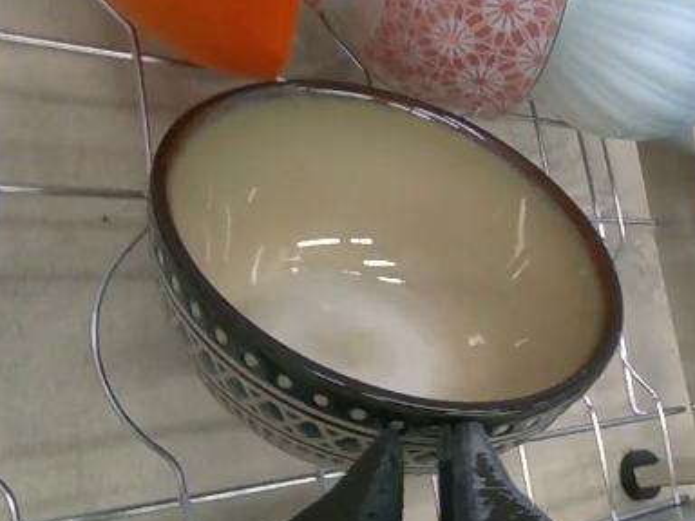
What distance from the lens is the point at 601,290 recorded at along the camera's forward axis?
193 millimetres

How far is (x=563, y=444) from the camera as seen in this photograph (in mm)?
331

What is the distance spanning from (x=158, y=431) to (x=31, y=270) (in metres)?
0.061

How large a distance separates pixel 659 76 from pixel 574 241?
0.082m

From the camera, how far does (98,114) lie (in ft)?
0.893

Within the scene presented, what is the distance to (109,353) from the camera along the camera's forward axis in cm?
25.3

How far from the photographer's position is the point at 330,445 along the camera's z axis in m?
0.160

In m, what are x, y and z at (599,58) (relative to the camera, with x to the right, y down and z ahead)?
(0.084, -0.067, 0.253)

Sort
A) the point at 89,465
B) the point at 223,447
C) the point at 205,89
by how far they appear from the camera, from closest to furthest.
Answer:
1. the point at 89,465
2. the point at 223,447
3. the point at 205,89

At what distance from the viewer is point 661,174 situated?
0.324 meters

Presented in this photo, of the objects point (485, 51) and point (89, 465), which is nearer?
point (485, 51)

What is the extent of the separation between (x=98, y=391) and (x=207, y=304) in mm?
114

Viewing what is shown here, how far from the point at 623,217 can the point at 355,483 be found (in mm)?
312

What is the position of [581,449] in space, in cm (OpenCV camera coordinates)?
(10.6, 8.5, 33.5)

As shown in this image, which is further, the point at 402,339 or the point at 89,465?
the point at 89,465

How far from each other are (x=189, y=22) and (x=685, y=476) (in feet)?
0.958

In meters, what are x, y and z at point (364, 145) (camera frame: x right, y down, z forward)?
(0.006, -0.031, 0.215)

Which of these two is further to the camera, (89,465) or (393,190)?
(89,465)

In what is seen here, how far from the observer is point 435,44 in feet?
0.726

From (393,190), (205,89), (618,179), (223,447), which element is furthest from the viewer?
(618,179)

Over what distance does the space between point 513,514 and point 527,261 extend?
120 millimetres

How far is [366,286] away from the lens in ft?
0.679

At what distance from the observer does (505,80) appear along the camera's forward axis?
229 mm
